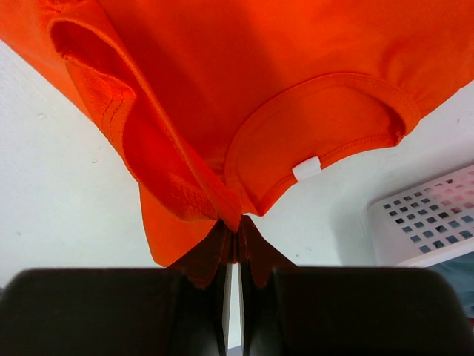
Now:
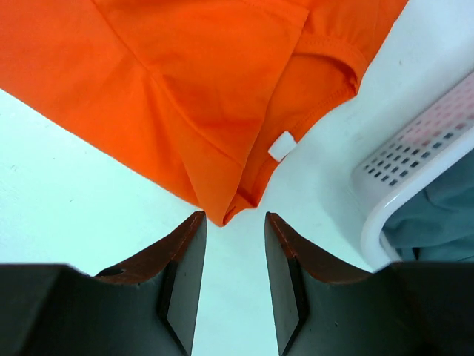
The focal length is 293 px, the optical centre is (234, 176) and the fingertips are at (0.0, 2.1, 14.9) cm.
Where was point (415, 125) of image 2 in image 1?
[445, 182]
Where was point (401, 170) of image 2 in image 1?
[426, 229]
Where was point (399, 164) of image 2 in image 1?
[424, 220]
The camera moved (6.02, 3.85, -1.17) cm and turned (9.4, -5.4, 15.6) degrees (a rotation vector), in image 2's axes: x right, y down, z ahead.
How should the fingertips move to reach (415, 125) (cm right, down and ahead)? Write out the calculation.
In image 1: (445, 182)
Lens distortion: small
Without the rotation = (445, 182) rotated by (-9.4, 5.4, -15.6) degrees = (490, 166)
Disparity in x = 490 - 415 = 75 px
Pixels from centre = 490 - 234 = 256 px
Depth = (focal length · move right - pixels from centre · move ahead) / disparity = (293 · 6.02 - 256 · (-1.17)) / 75 = (1763.86 - (-299.52)) / 75 = 2063.38 / 75 = 27.5 cm
Right of the camera ≈ 17.2 cm
Down from the camera ≈ -4.9 cm
From the fingertips = (right, down, depth) - fingertips = (17.2, -4.9, 27.5) - (0.0, 2.1, 14.9) = (17.2, -7.0, 12.6) cm
If I closed now, would that point be between the fingertips? no
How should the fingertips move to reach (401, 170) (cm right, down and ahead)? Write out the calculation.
In image 1: (426, 229)
Lens distortion: small
Without the rotation = (426, 229) rotated by (-9.4, 5.4, -15.6) degrees = (490, 221)
Disparity in x = 490 - 401 = 89 px
Pixels from centre = 490 - 234 = 256 px
Depth = (focal length · move right - pixels from centre · move ahead) / disparity = (293 · 6.02 - 256 · (-1.17)) / 89 = (1763.86 - (-299.52)) / 89 = 2063.38 / 89 = 23.2 cm
Right of the camera ≈ 13.5 cm
Down from the camera ≈ -0.5 cm
From the fingertips = (right, down, depth) - fingertips = (13.5, -0.5, 23.2) - (0.0, 2.1, 14.9) = (13.5, -2.6, 8.3) cm
If I closed now, would that point be between the fingertips? no
